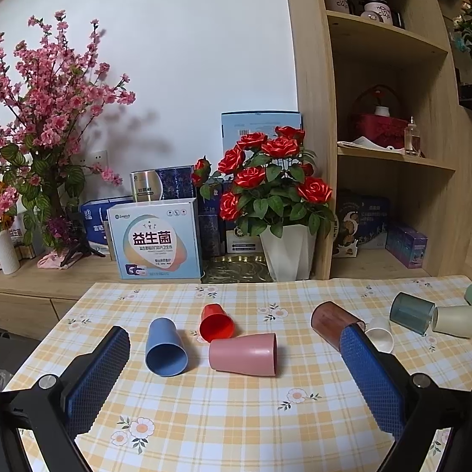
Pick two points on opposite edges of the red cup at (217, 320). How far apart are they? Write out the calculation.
Real span ≈ 6.0 cm
Edges: (200, 325), (230, 318)
Span in pixels = √((230 − 200)² + (325 − 318)²) = 31 px
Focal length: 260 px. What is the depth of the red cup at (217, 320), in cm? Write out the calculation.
Depth = focal length × real span / span in pixels = 260 × 6.0 / 31 = 50.3 cm
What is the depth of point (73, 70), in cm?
73.5
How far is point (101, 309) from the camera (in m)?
0.593
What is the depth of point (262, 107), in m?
0.847
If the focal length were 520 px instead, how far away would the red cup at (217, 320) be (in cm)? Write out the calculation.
Depth = focal length × real span / span in pixels = 520 × 6.0 / 31 = 100.6 cm
